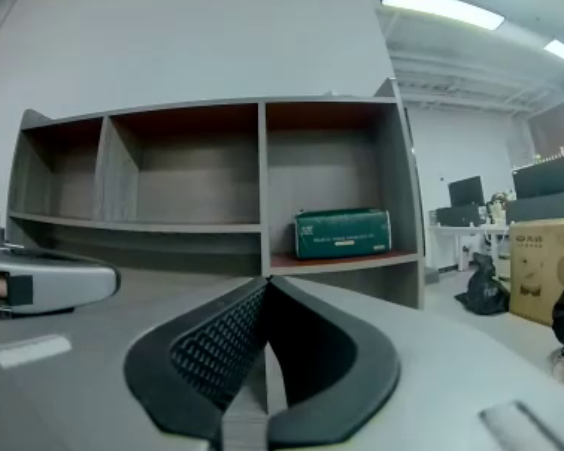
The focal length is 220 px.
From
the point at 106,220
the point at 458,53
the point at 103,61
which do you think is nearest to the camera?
the point at 106,220

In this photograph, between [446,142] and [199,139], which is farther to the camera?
[446,142]

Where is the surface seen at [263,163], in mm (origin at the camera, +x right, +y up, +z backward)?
(-29, 96, -339)

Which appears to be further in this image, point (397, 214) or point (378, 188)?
point (378, 188)

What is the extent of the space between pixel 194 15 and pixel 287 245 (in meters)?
0.694

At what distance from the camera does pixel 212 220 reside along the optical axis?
472mm

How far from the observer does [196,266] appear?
0.459 meters

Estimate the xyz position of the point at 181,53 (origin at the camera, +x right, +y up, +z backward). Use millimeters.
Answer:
(-272, 445, -449)

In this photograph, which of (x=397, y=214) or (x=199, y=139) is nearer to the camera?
(x=397, y=214)

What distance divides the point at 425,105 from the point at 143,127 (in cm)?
411.1

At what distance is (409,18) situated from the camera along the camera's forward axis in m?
1.479

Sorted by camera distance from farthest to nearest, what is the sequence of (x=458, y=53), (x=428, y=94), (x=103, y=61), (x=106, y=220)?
(x=428, y=94) > (x=458, y=53) > (x=103, y=61) > (x=106, y=220)

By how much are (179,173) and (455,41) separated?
3.235 m

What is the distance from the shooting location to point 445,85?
2618 mm

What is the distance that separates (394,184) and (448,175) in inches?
144.30

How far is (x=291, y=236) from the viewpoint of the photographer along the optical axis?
477 millimetres

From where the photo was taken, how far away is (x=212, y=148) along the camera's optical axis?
1.529ft

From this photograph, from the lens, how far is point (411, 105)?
302.0cm

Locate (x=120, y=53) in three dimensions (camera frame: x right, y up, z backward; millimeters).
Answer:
(-483, 477, -439)

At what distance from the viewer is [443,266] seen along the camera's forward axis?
315.2 centimetres

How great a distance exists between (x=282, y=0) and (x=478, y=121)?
4.552m

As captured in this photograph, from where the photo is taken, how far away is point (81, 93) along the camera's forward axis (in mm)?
437

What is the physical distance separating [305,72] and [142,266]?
23.35 inches
